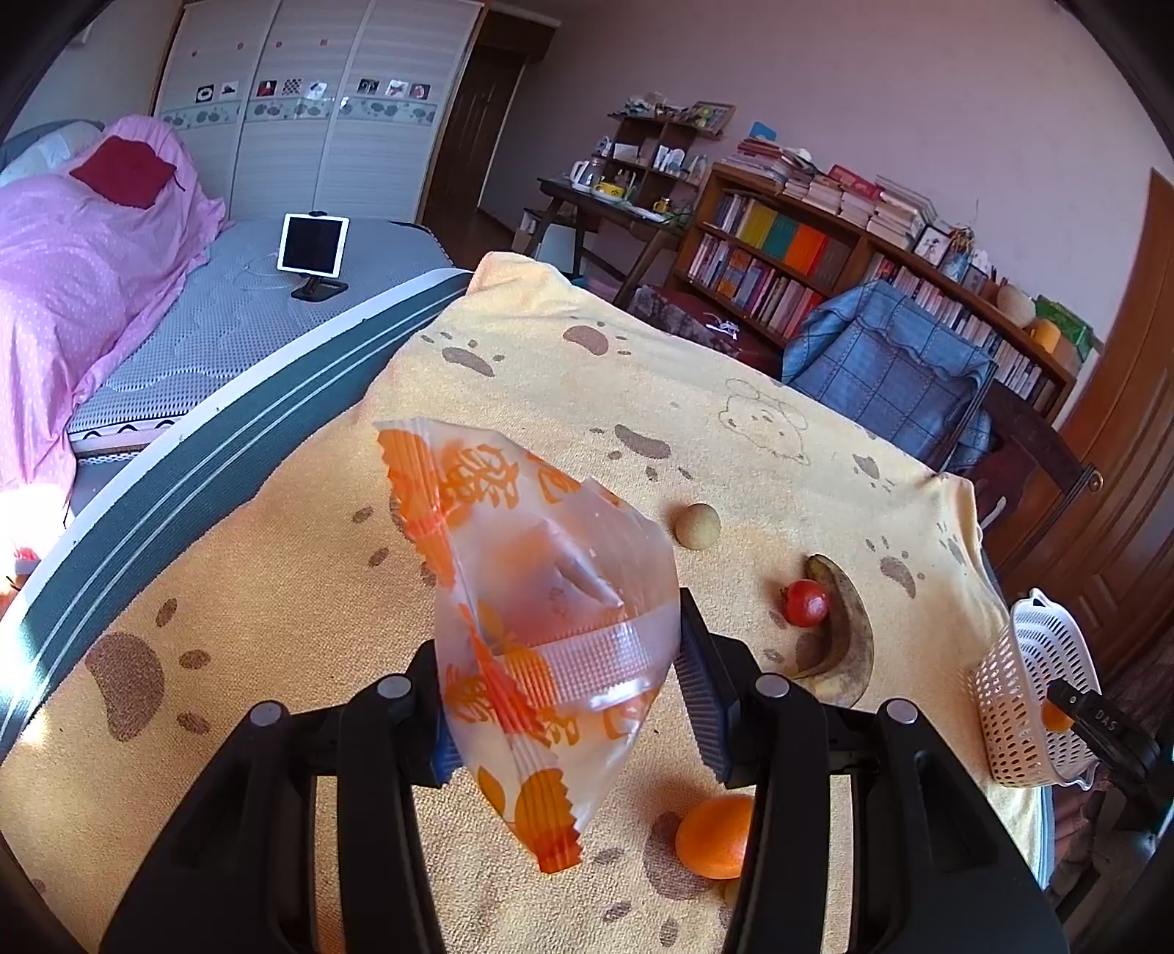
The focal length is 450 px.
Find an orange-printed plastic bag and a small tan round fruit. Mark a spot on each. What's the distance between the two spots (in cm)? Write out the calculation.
Orange-printed plastic bag: at (556, 584), depth ≈ 8.3 cm
Small tan round fruit: at (698, 528), depth ≈ 25.4 cm
Gap in the image plane ≈ 7.2 cm
Depth gap = 25.4 - 8.3 = 17.1 cm
Distance = √(gap in the image plane² + depth gap²) = √(7.2² + 17.1²) = 18.6 cm
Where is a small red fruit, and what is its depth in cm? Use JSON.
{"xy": [805, 601], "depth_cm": 23.3}
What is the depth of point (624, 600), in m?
0.085
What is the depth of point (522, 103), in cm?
365.9
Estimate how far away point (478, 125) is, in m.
3.921
